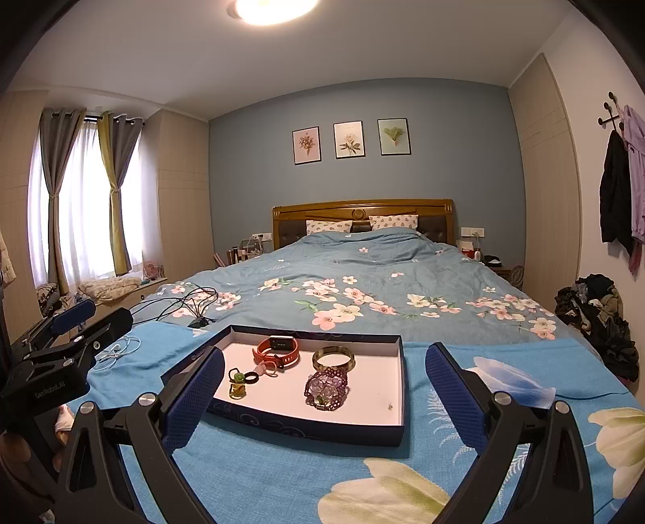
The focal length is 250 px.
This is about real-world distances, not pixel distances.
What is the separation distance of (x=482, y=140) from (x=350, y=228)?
166.8 centimetres

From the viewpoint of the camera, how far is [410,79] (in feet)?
6.011

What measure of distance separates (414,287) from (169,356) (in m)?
0.922

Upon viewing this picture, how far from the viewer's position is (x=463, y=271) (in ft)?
3.722

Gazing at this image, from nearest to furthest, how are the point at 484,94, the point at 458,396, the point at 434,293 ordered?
the point at 458,396 → the point at 434,293 → the point at 484,94

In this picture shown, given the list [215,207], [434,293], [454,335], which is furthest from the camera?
[215,207]

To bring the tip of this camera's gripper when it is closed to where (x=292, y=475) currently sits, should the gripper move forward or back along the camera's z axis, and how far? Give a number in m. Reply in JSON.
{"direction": "forward", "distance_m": 0.038}

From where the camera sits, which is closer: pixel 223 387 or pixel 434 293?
pixel 223 387

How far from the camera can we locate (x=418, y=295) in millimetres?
903

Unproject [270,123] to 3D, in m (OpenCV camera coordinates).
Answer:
(-0.606, -1.769, 2.376)

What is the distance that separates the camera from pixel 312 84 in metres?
2.065

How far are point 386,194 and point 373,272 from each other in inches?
52.51

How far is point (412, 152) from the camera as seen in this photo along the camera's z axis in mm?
2061

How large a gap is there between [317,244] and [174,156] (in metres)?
1.954

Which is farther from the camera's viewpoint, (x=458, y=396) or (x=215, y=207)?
(x=215, y=207)

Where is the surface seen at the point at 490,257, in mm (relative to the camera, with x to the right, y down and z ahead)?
(1646, -216, 2039)

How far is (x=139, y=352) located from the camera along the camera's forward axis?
1.201 ft

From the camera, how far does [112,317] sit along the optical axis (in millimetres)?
123

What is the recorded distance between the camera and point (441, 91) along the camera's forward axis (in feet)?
5.836

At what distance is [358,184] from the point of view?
2.297 m

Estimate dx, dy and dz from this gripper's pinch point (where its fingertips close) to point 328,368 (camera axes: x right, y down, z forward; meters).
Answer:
(0.006, 0.086, 0.196)

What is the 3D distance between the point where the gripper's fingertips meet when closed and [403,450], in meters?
0.157

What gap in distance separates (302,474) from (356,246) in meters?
1.809

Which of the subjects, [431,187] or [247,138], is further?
[247,138]

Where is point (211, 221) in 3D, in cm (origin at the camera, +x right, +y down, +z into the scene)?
(-144.1, -74.3, 289.8)

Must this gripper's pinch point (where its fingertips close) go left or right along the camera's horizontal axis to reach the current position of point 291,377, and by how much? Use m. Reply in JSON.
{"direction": "left", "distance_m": 0.046}

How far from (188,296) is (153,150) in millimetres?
2099
